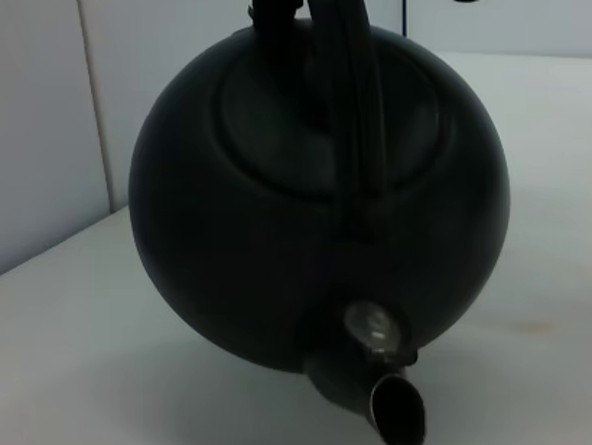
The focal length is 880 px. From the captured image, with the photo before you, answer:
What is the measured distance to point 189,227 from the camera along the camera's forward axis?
0.258 m

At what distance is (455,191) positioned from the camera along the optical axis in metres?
0.253

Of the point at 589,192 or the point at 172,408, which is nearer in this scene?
the point at 172,408

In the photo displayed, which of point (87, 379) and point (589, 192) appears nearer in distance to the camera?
point (87, 379)

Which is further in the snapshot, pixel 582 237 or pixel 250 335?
pixel 582 237

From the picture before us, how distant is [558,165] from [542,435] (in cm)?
26.8

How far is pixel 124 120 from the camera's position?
531mm

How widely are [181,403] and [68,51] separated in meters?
0.231

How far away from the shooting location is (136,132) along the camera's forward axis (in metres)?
0.542

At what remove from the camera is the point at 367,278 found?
9.62 inches

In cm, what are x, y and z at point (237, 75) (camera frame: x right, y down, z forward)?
(-1.8, -4.4, 26.4)

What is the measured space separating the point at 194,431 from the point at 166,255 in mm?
95

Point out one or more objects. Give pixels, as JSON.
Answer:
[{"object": "handle", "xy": [327, 22]}]

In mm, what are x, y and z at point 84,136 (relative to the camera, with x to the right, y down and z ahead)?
(-123, -50, 505)

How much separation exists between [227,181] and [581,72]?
546mm

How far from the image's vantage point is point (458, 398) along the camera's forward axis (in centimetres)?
33.9

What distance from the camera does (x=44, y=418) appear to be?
343mm

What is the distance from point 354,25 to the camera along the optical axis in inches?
8.47
